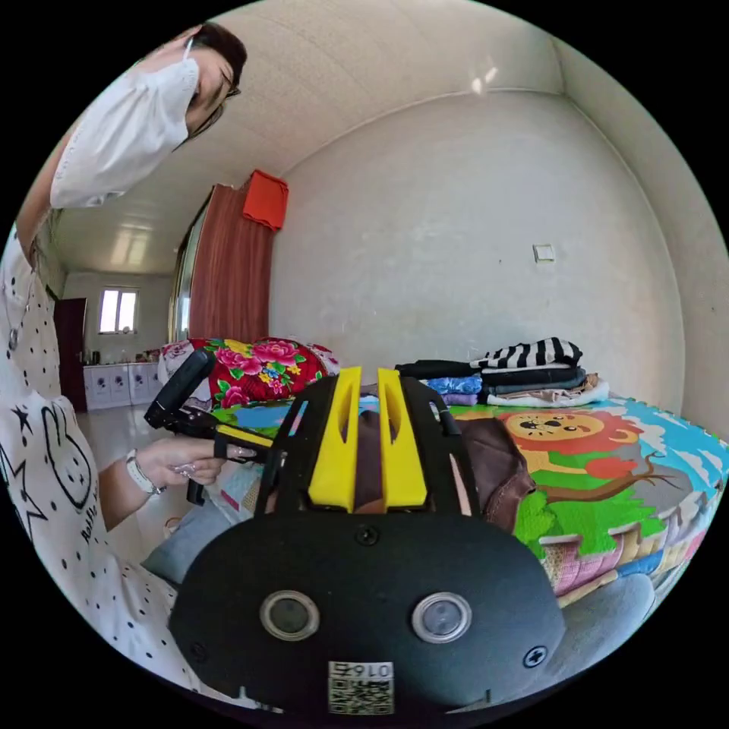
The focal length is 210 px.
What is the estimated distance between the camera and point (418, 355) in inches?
62.15

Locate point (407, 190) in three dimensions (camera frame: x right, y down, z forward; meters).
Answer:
(0.345, -1.577, 1.438)

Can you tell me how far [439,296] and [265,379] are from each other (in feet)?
4.318

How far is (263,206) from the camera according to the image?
78.11 inches

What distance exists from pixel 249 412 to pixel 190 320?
1455 millimetres

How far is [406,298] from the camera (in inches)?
62.23

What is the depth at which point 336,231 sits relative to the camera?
1.835m

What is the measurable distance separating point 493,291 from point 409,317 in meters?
0.647

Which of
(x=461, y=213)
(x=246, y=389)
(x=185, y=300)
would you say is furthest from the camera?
(x=185, y=300)

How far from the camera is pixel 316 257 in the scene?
1981mm

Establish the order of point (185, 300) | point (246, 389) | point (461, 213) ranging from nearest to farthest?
1. point (246, 389)
2. point (461, 213)
3. point (185, 300)

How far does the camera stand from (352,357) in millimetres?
1869

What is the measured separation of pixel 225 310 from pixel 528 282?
2.664 meters

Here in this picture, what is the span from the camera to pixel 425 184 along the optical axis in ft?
4.435

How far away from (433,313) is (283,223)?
7.461 ft

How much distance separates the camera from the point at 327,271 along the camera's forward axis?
192.6 centimetres

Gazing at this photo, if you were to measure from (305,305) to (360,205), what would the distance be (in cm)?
114.8

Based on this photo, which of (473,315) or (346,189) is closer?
(473,315)

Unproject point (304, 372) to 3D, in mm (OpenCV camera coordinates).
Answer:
(-451, -6, 1491)

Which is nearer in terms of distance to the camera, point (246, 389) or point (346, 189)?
point (246, 389)

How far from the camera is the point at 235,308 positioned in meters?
1.950

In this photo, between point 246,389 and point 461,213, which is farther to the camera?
point 461,213

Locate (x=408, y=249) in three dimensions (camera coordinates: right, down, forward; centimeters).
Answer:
(32.9, -98.4, 151.9)
